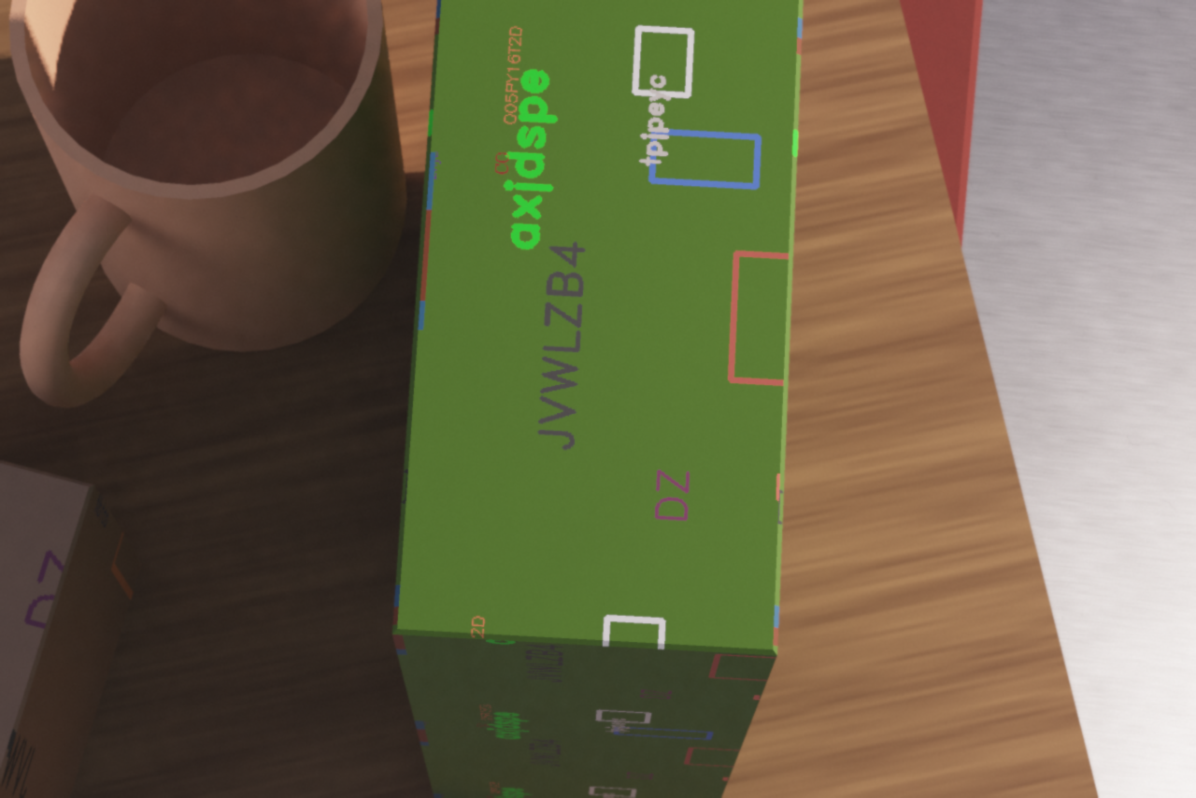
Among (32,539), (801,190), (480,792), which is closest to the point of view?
(32,539)

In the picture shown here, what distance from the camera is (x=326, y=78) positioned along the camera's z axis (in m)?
0.76

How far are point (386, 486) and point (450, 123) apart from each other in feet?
0.67

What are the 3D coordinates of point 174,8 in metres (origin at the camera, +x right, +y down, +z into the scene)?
(-0.096, -0.089, 0.728)

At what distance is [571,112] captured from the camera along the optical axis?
55.0cm

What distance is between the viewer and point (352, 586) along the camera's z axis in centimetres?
73.6

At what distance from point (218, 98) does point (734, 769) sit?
0.656 feet

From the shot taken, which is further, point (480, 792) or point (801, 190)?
point (801, 190)

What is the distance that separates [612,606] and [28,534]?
174mm

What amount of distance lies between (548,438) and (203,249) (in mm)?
160

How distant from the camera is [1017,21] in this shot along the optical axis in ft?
5.20

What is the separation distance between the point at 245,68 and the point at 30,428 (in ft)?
0.33

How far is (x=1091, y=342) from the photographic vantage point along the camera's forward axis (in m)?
1.54

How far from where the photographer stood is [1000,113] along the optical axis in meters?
1.57

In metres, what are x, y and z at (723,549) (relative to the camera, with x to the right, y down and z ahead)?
(0.021, 0.025, 0.531)

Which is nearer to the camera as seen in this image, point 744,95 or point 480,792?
point 744,95

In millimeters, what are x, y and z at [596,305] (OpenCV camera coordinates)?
(0, -16, 541)

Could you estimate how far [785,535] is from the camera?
0.74 metres

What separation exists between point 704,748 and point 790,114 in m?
0.14

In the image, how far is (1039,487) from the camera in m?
1.52

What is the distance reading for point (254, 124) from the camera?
2.492 feet

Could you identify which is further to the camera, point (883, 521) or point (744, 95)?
point (883, 521)

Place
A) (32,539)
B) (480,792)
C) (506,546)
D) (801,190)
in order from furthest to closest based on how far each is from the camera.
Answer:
(801,190)
(480,792)
(32,539)
(506,546)
